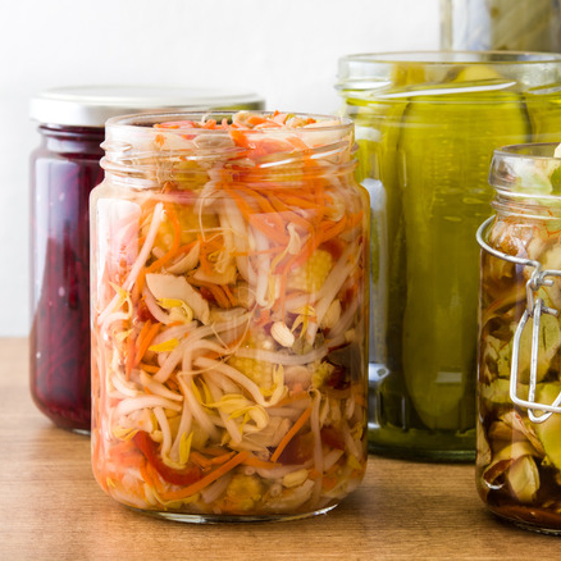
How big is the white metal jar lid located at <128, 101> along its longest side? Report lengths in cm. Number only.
9.2
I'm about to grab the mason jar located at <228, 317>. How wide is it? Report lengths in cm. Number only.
9.4
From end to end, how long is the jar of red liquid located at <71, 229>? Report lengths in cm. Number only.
13.4
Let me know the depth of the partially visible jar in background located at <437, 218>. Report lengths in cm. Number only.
65.0
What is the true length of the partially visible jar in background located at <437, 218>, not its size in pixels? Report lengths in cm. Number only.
15.6
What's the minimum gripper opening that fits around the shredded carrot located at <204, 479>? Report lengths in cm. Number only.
0.3
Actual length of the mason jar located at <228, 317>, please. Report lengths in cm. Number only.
13.7
